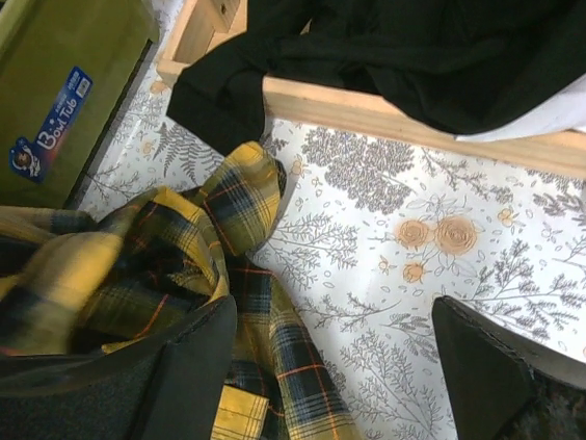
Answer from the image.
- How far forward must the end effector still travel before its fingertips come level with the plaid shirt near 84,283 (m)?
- 0.062 metres
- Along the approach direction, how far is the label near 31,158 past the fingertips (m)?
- 0.231 metres
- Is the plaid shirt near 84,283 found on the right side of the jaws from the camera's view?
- no
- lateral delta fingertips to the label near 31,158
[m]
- 0.288 metres left
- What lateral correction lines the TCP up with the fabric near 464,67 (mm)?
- 119 millimetres right
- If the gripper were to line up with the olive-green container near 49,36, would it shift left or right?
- left
